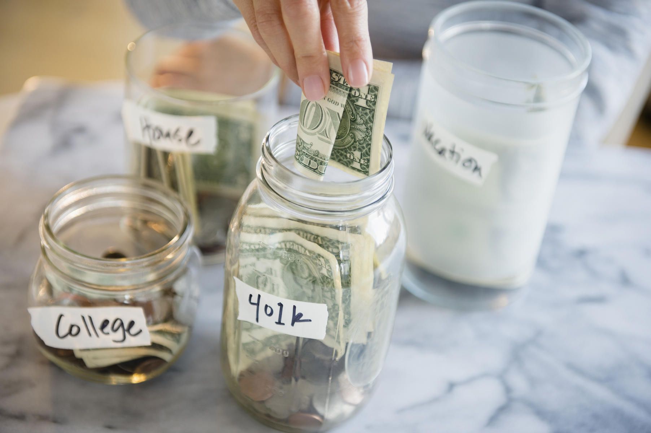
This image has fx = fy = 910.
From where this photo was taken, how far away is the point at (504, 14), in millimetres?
603
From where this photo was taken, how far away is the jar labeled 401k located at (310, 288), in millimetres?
475
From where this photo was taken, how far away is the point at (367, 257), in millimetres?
479
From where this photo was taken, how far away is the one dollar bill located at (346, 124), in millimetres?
482
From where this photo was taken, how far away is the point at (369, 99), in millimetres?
468
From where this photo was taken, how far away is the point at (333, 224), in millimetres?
474
